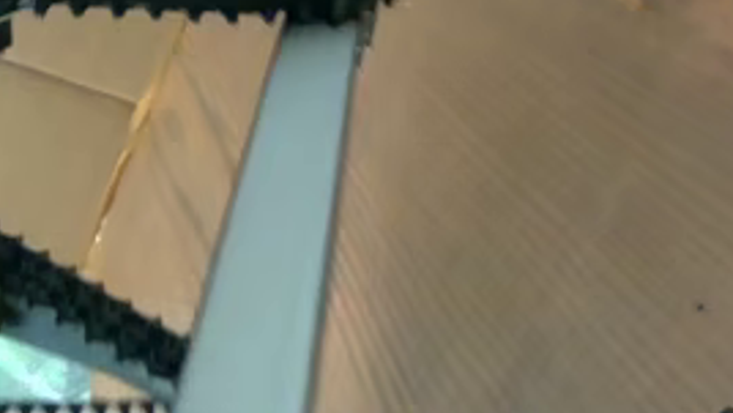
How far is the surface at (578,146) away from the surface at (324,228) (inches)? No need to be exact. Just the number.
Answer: 10
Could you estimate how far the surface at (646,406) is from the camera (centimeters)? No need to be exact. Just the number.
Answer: 25
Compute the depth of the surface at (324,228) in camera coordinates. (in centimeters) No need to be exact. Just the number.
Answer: 7
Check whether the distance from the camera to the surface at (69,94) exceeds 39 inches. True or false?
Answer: false
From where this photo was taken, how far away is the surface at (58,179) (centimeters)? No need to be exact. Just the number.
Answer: 80
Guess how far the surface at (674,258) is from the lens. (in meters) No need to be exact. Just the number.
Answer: 0.26
